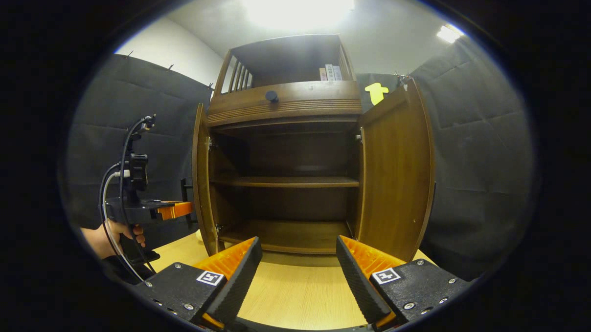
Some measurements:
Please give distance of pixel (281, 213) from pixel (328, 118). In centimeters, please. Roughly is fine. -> about 71 cm
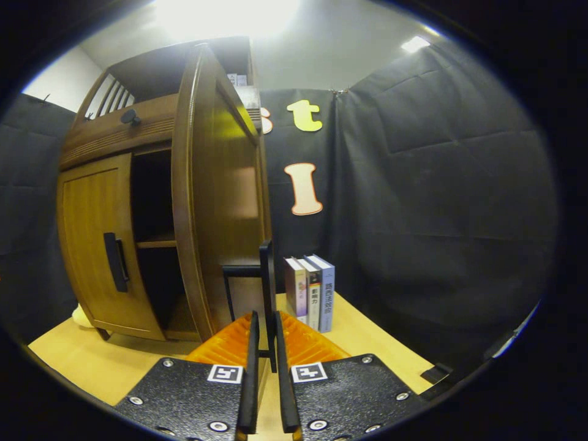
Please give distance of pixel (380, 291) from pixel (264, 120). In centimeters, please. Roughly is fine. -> about 130 cm
